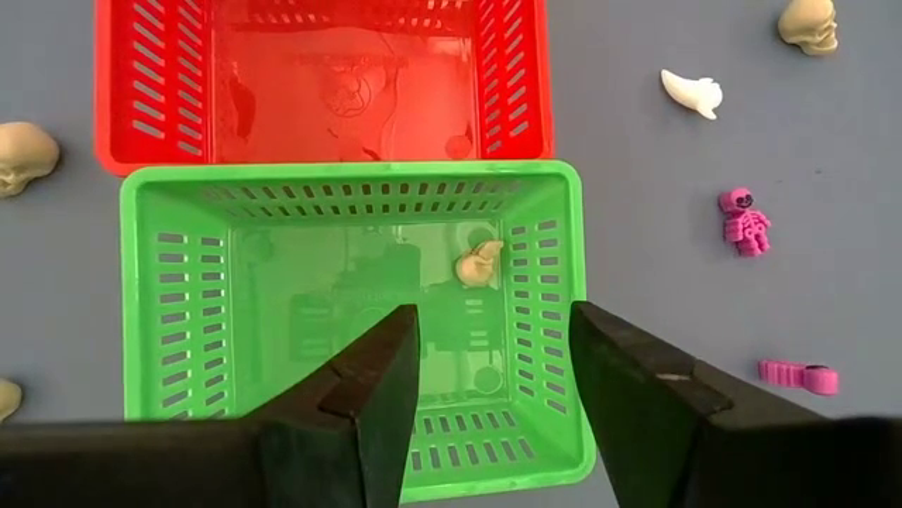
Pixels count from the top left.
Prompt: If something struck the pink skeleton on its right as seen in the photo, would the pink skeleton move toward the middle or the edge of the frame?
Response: The middle

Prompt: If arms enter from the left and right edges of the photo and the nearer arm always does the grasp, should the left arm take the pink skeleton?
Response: No

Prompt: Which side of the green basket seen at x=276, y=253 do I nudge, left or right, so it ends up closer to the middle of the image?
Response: Left

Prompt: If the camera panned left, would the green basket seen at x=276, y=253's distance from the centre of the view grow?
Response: No

